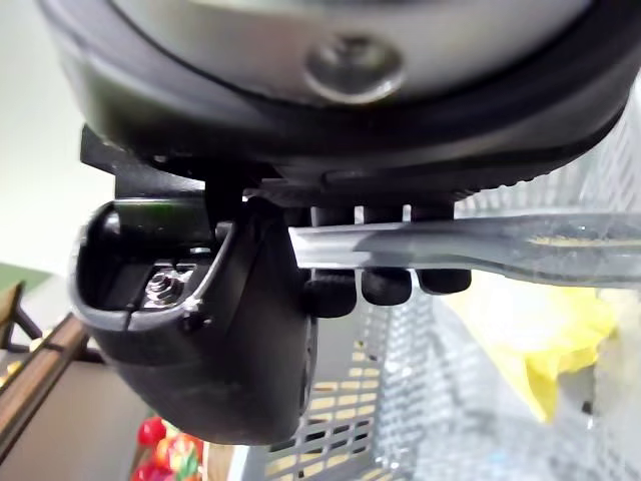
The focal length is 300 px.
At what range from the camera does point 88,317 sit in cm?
5.9

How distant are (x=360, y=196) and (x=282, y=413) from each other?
65 millimetres

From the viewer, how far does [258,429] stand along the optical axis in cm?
8.5

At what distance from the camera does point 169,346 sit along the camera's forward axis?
0.189 feet

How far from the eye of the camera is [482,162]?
0.062 metres

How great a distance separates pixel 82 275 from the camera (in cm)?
6.5

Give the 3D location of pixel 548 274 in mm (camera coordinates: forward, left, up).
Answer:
(82, -60, -8)

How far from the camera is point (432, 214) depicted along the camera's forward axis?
0.099 m

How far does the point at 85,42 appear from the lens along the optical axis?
0.043m

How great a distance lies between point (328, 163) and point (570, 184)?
31.1cm

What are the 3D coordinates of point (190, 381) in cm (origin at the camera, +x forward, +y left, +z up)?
(6.5, 2.9, -2.9)

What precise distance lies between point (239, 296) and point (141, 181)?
0.033 m

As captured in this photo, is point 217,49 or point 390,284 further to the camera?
point 390,284

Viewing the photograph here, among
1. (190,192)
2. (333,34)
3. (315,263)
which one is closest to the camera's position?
(333,34)

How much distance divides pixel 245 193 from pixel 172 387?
0.157ft

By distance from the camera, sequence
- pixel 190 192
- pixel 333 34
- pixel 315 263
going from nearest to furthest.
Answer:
1. pixel 333 34
2. pixel 190 192
3. pixel 315 263

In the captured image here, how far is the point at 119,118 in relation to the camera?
2.02 inches

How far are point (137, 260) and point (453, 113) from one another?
0.074 metres

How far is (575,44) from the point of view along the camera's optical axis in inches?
1.73

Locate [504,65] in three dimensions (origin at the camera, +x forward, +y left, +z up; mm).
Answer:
(46, -27, 27)

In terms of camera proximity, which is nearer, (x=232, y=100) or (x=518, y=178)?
(x=232, y=100)

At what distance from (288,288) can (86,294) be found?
47mm
